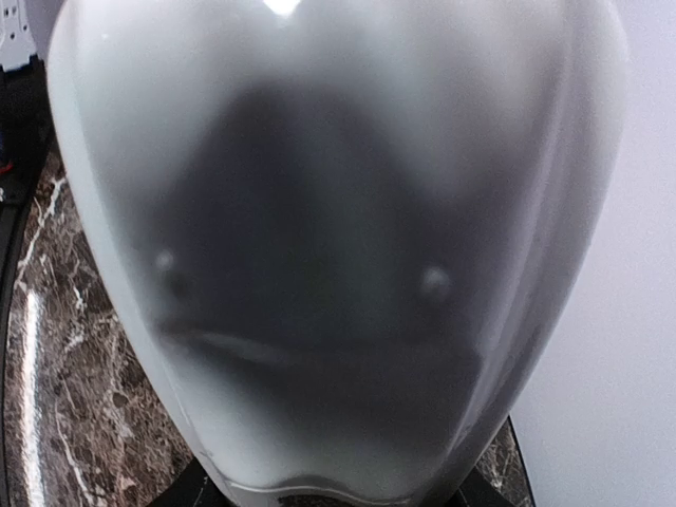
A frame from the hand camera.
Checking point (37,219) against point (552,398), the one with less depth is point (37,219).
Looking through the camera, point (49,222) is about 35.3 cm away.
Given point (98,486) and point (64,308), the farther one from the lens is point (64,308).
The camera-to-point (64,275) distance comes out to 33.5 cm.
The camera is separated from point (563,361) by 49.0 cm.
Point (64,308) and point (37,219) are 12.9 cm apart.
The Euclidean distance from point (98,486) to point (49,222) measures 30.7 cm.
